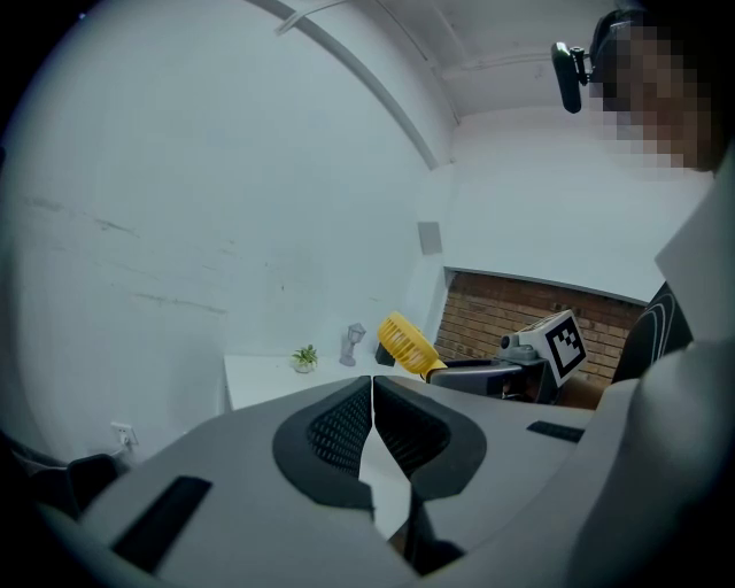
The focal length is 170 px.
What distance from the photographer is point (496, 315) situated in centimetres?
94.5

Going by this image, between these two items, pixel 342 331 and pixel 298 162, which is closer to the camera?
pixel 298 162

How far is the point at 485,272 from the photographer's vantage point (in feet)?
3.102

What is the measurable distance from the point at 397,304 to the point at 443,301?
1.257ft

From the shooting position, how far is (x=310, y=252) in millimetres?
598

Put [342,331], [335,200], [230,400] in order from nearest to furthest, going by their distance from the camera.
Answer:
[230,400]
[335,200]
[342,331]

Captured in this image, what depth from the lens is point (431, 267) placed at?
109.2 cm

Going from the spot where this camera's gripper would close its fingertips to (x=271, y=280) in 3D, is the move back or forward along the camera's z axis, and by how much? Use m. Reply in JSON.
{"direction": "forward", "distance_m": 0.408}

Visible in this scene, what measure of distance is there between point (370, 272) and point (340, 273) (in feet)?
0.573

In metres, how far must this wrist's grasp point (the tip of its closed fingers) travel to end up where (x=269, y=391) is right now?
0.436

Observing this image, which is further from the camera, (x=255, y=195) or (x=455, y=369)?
(x=255, y=195)

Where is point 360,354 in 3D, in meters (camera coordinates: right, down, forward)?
(-0.048, 0.321, 0.874)

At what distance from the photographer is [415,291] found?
43.85 inches

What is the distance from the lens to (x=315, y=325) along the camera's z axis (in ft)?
2.181

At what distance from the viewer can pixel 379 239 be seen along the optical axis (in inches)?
32.86

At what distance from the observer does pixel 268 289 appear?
20.26 inches

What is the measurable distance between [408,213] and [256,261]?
848mm

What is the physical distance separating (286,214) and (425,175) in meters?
1.024

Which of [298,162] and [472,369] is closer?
[472,369]

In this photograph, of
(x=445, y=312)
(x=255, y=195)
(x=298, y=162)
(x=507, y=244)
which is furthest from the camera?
(x=445, y=312)

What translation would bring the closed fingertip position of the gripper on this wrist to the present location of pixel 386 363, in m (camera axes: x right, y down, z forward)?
(0.079, 0.302, 0.723)

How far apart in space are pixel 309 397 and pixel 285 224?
1.868ft

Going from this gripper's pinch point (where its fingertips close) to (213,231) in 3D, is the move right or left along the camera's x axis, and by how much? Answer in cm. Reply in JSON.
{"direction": "left", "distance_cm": 43.4}

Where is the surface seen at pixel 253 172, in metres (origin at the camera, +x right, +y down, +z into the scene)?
(-0.343, -0.357, 0.396)

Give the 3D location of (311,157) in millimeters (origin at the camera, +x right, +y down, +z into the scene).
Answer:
(-204, -481, 508)

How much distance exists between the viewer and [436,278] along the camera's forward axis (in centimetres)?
105.6

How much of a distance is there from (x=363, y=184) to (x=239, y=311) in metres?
0.702
